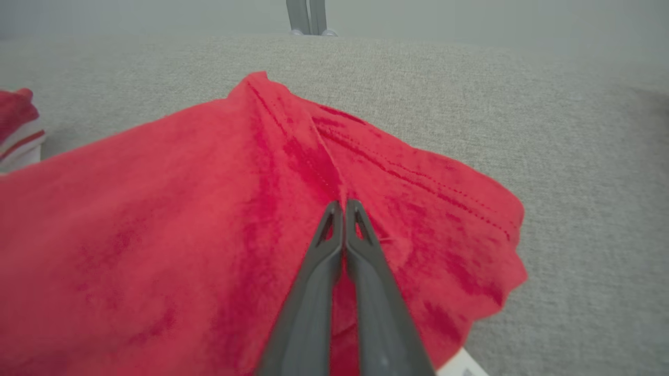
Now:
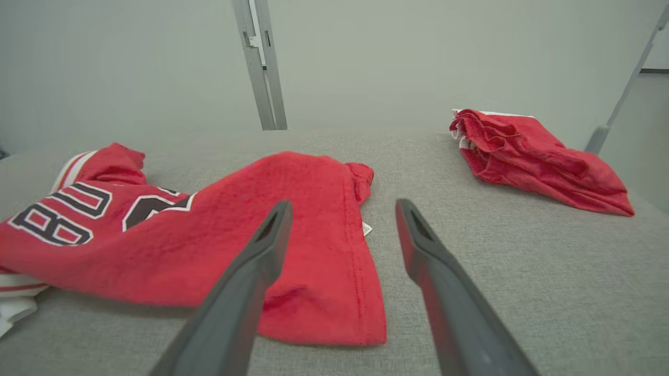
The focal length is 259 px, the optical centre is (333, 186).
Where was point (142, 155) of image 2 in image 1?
[14, 98]
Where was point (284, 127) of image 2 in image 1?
[322, 27]
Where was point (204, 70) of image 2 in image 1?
out of view
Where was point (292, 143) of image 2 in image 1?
[329, 74]
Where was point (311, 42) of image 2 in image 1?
out of view
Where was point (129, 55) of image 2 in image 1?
out of view
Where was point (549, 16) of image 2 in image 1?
out of view
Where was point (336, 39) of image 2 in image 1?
out of view
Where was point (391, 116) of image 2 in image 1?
[492, 22]
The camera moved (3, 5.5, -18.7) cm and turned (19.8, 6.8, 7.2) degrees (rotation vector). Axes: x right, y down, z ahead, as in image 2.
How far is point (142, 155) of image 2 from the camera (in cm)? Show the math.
Match in image 1: (14, 98)
Lens distortion: too large to triangulate
Depth ~ 30.4 cm
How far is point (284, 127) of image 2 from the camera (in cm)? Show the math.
Match in image 1: (322, 27)
Lens distortion: small
With the camera's turn undone = (322, 27) rotated by (-19.8, -6.8, -7.2) degrees = (282, 135)
Disparity in y = 135 - 127 = 8 px, too small to triangulate
Depth ~ 77.0 cm
